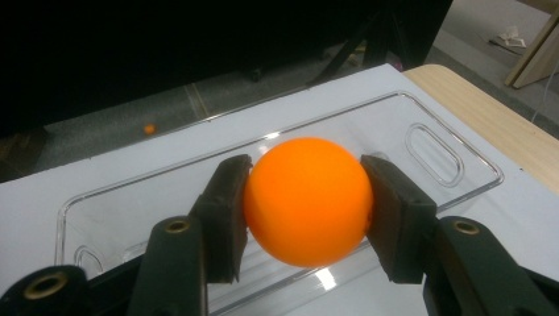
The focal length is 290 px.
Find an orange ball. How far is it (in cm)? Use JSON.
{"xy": [307, 202], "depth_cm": 7.5}
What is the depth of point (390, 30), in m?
1.28
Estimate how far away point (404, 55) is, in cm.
128.9
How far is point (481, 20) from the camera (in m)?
1.93
